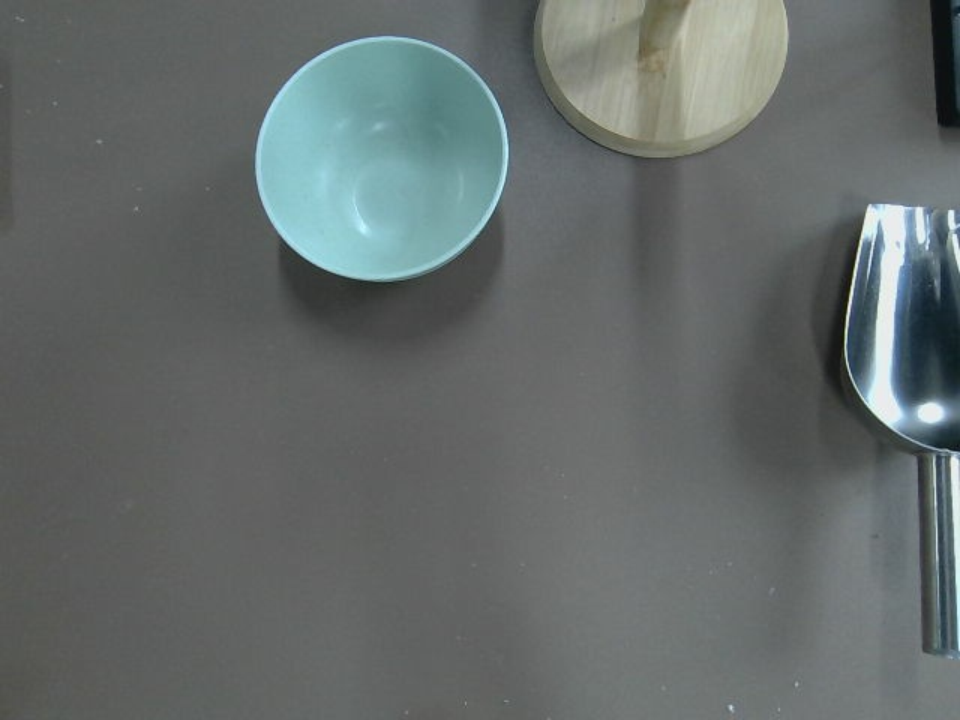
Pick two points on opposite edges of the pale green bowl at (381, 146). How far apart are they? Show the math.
Real size ≈ 13.3 cm
Edges: (255, 159), (507, 159)
Size in pixels = 507 − 255 = 252 px
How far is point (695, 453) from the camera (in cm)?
38.9
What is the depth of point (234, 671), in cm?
39.0
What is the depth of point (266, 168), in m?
0.369
